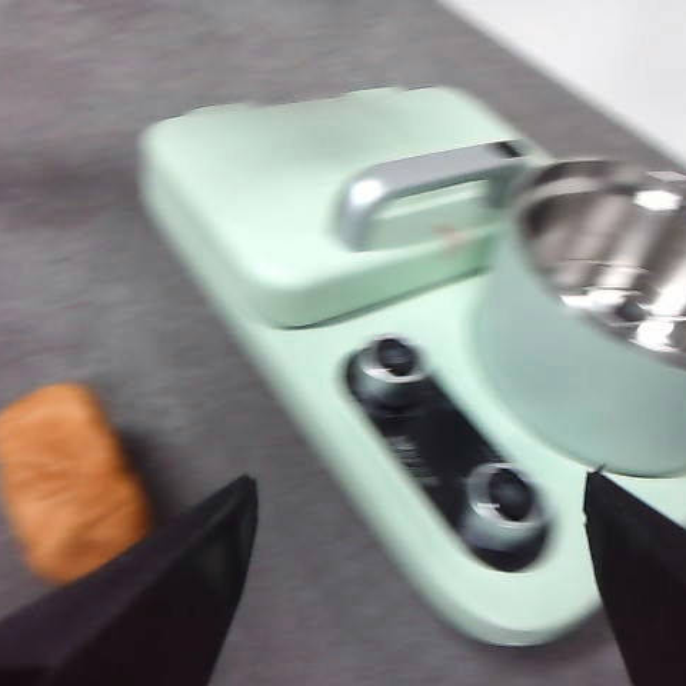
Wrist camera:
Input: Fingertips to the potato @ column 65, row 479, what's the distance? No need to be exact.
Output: roughly 214 mm
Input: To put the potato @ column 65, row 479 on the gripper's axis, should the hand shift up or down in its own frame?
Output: down
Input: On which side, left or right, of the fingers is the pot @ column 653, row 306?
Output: right
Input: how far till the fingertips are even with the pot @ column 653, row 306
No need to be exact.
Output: roughly 249 mm
